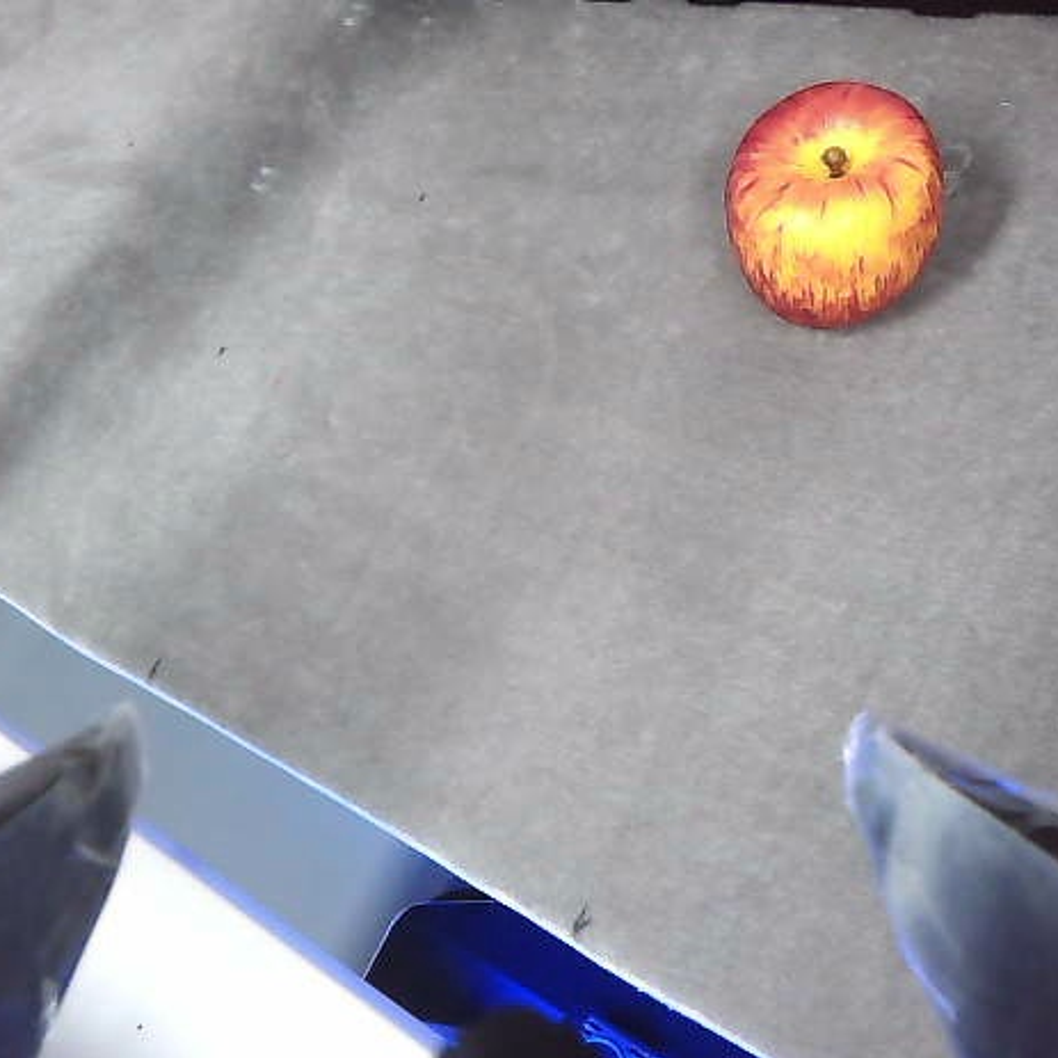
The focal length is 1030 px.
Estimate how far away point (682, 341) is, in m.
0.403
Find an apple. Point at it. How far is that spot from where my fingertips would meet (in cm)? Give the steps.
Where the fingertips would meet: at (501, 743), depth ≈ 13.4 cm
Apple: at (832, 195), depth ≈ 32.4 cm
Ahead = object depth - fingertip depth = 32.4 - 13.4 = 19.0 cm
Right of the fingertips ≈ 10.3 cm
Down from the fingertips ≈ -13.5 cm
Distance = √(ahead² + right² + down²) = √(19.0² + 10.3² + (-13.5)²) = 25.5 cm
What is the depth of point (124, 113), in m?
0.613
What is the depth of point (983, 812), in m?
0.105
